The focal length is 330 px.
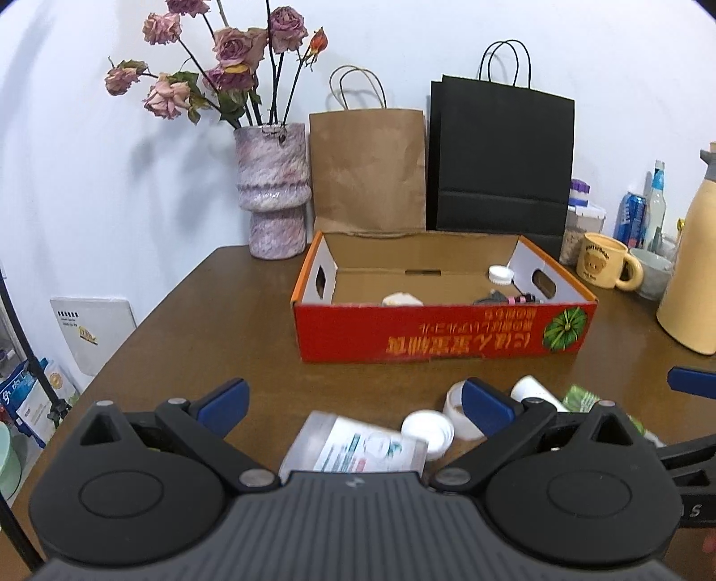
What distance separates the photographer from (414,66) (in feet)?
1.687

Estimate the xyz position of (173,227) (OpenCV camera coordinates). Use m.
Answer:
(-0.426, -0.166, 0.688)

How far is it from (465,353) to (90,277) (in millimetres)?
1002

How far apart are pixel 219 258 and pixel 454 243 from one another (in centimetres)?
43.5

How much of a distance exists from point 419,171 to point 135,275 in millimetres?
746

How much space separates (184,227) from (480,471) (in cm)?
78.2

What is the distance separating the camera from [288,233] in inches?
22.90

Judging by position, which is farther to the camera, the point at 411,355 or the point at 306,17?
the point at 306,17

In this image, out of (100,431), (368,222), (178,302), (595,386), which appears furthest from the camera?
(368,222)

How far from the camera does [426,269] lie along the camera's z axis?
0.531 m

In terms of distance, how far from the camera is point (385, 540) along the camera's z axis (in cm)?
4.3

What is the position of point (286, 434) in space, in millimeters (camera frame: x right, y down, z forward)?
(-57, 112, 257)

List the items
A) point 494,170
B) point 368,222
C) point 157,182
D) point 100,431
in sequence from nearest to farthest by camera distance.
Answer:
point 100,431
point 494,170
point 368,222
point 157,182

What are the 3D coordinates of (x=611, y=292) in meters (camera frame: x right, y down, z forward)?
(0.463, -0.010, 0.476)

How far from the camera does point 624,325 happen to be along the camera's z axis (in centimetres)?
38.3

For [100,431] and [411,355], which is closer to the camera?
[100,431]

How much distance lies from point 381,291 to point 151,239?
1.961 ft

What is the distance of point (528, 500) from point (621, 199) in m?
0.874

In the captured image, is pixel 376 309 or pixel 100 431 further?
pixel 376 309

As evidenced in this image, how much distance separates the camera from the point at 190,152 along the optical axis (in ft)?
1.985

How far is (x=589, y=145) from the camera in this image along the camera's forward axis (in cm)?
55.0

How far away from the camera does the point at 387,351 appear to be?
329mm

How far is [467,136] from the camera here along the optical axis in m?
0.478
